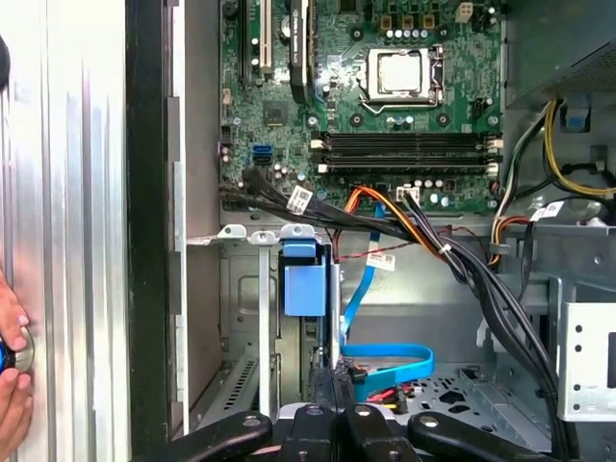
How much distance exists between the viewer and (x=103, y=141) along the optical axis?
36.0 cm

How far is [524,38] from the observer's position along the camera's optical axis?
0.308 meters

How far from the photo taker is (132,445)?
187mm

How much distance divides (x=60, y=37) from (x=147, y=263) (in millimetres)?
309

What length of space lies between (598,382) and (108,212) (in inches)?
15.34

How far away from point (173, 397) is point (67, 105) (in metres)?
0.311

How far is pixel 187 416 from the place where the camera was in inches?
7.57

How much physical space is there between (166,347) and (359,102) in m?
0.251

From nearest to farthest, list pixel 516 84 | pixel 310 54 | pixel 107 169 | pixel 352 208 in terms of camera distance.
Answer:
pixel 310 54
pixel 352 208
pixel 516 84
pixel 107 169

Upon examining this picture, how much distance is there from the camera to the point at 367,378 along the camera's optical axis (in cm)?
17.1

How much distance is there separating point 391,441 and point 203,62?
11.88 inches

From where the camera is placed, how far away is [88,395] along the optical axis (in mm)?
368

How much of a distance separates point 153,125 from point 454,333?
308mm

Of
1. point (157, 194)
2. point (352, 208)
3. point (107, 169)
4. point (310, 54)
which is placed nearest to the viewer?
point (157, 194)

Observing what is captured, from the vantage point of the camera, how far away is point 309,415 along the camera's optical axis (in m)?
0.109

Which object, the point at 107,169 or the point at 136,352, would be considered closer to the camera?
the point at 136,352

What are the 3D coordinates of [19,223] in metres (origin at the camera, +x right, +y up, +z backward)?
(-0.277, 0.012, -0.364)

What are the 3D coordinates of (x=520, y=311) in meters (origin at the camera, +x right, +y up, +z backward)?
(0.141, -0.050, -0.250)

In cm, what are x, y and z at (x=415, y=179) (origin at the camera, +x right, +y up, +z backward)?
(9.4, 4.9, -32.9)

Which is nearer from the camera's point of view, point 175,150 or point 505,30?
point 175,150

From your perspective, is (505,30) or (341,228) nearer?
(341,228)

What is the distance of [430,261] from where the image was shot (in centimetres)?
35.3

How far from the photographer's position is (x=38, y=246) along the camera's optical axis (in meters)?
0.365
